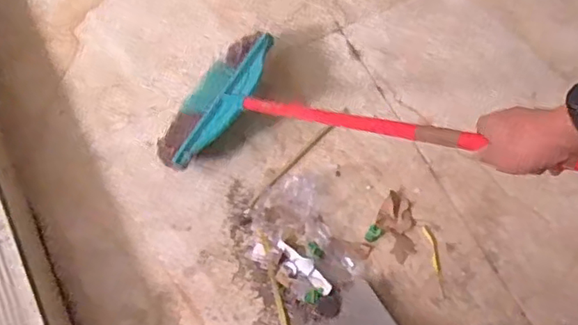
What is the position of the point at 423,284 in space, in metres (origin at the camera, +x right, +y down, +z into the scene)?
(0.270, 0.244, 1.084)

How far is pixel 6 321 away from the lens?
3.007 feet

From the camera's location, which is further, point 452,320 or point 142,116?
point 142,116

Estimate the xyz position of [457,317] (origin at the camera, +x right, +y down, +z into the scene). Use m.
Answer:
(0.330, 0.304, 1.061)

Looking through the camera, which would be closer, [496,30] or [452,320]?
[452,320]

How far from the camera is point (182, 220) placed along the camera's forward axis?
44.53 inches

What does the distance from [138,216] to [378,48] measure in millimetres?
650

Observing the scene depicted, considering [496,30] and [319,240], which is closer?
[319,240]

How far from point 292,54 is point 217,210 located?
1.294ft

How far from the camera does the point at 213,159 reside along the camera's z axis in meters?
1.17

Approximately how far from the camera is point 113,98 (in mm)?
1204

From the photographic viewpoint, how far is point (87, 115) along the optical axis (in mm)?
1186

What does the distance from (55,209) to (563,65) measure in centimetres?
112.9

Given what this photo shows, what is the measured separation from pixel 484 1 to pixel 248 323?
3.021 feet

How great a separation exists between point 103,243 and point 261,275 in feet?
1.06

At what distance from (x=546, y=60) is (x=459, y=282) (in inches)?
21.51

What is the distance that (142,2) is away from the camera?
4.181 feet

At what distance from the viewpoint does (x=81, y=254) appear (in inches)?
42.59

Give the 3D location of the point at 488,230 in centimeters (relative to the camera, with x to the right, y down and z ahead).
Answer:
(41.5, 14.2, 112.6)

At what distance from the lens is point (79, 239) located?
109.0cm

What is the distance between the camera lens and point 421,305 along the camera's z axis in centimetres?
107.0
